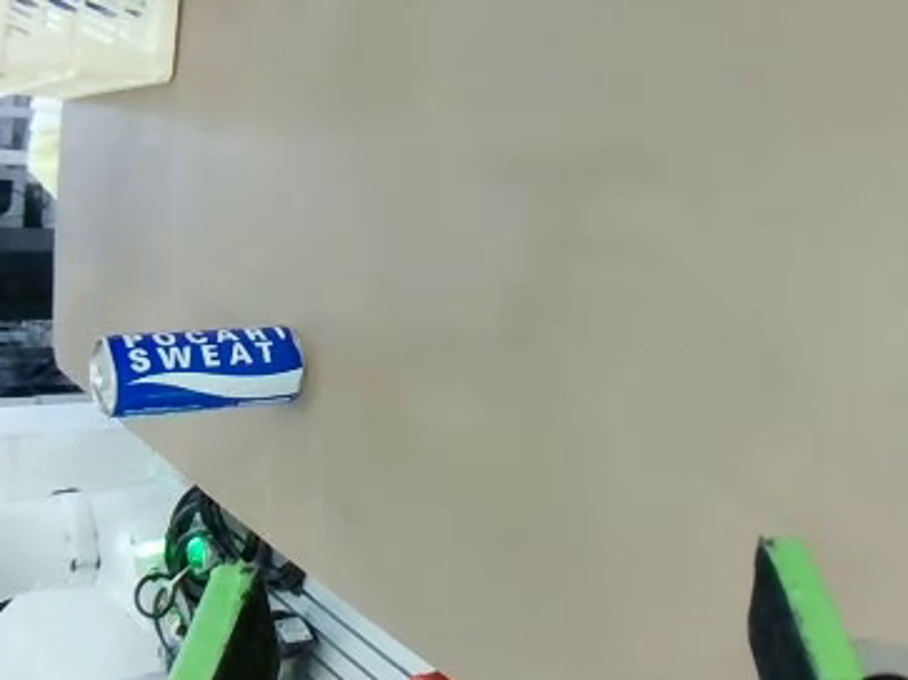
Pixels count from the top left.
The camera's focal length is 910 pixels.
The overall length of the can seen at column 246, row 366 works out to 4.9 inches.
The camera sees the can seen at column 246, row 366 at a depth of 20.6 inches.
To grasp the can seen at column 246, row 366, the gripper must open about 1.8 inches.
